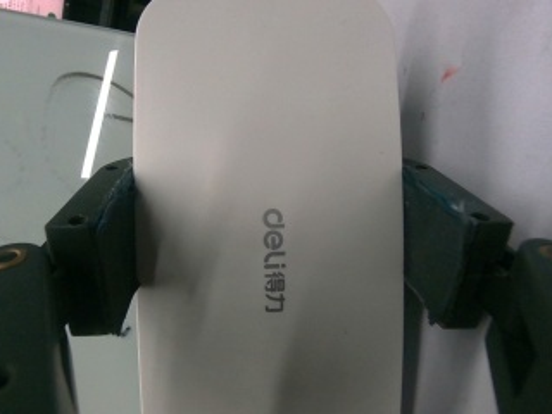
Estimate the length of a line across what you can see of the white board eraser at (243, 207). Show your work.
True size ≈ 6.4 cm
Edges: (137, 207), (401, 207)
Size in pixels = 401 - 137 = 264 px
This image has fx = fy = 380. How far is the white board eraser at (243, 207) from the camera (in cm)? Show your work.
Distance from the camera = focal length * true size / size in pixels = 380 * 6.4 / 264 = 9.2 cm
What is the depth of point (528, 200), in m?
0.084
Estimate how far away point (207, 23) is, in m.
0.090
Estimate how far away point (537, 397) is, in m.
0.052
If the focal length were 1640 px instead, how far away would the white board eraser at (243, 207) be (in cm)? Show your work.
Distance from the camera = focal length * true size / size in pixels = 1640 * 6.4 / 264 = 39.8 cm
